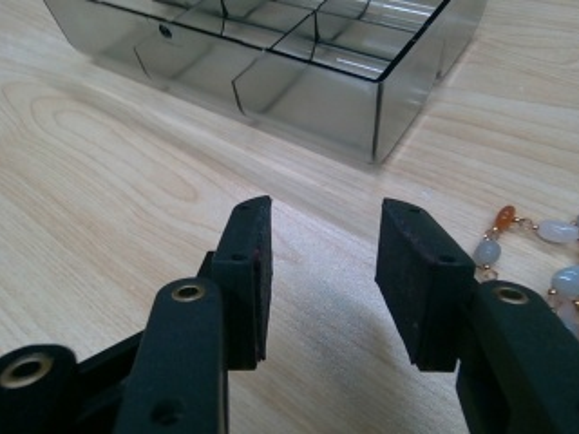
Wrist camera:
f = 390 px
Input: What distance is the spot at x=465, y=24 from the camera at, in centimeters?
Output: Estimated at 17.2 centimeters.
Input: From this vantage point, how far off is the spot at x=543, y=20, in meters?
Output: Depth: 0.201 meters.
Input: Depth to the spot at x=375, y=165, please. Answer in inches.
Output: That's 6.0 inches.
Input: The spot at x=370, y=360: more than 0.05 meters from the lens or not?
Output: yes
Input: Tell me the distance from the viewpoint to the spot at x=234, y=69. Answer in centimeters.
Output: Depth: 14.8 centimeters.
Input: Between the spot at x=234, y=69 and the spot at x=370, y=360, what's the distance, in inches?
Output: Somewhere around 4.4 inches.
